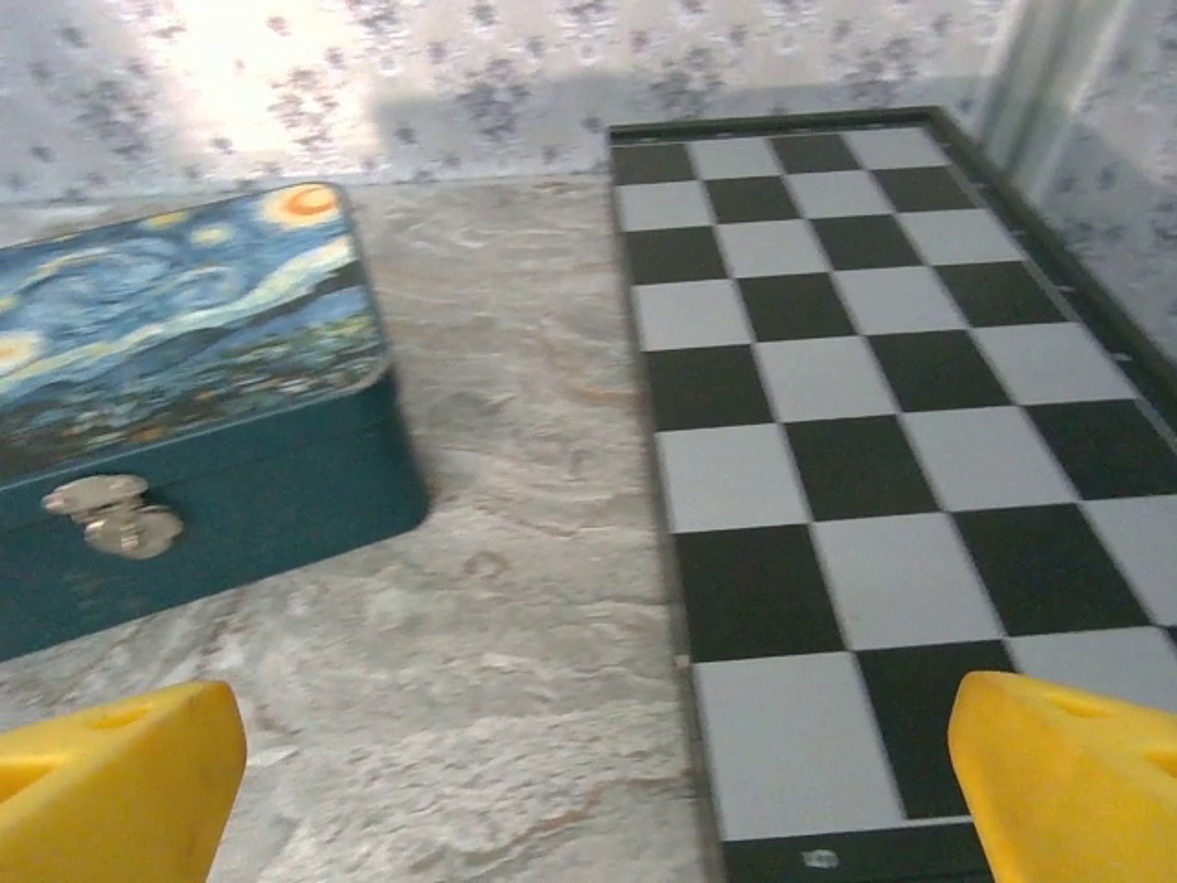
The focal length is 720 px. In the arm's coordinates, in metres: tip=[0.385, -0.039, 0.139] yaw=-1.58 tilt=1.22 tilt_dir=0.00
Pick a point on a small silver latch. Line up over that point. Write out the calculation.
Small silver latch: pixel (120, 525)
Where the gripper would land: (614, 876)
Error right in the picture ≈ -0.141 m
Error up in the picture ≈ 0.091 m
Picture right, in the arm's axes = (cos(yaw), sin(yaw)) = (cos(-1.58), sin(-1.58)) = (-0.009, -1.000)
Picture up, in the arm's axes = (-sin(yaw), cos(yaw)) = (1.000, -0.009)
Move = error right * picture right + error up * picture up = -0.141 * (-0.009, -1.000) + 0.091 * (1.000, -0.009) = (0.092, 0.140) m
New position = tip + move = (0.385, -0.039) + (0.092, 0.140) = (0.477, 0.101) m
Length of the move = sqrt(0.092^2 + 0.140^2) = 0.168 m
Lined up before the move (within 0.02 m)? 0.168 >= 0.02, so no
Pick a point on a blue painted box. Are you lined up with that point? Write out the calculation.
Blue painted box: pixel (206, 440)
Where the gripper would land: (614, 876)
Error right in the picture ≈ -0.109 m
Error up in the picture ≈ 0.101 m
Picture right, in the arm's axes = (cos(yaw), sin(yaw)) = (cos(-1.58), sin(-1.58)) = (-0.009, -1.000)
Picture up, in the arm's axes = (-sin(yaw), cos(yaw)) = (1.000, -0.009)
Move = error right * picture right + error up * picture up = -0.109 * (-0.009, -1.000) + 0.101 * (1.000, -0.009) = (0.102, 0.108) m
New position = tip + move = (0.385, -0.039) + (0.102, 0.108) = (0.487, 0.069) m
Length of the move = sqrt(0.102^2 + 0.108^2) = 0.149 m
Lined up (within 0.02 m)? 0.149 >= 0.02, so no
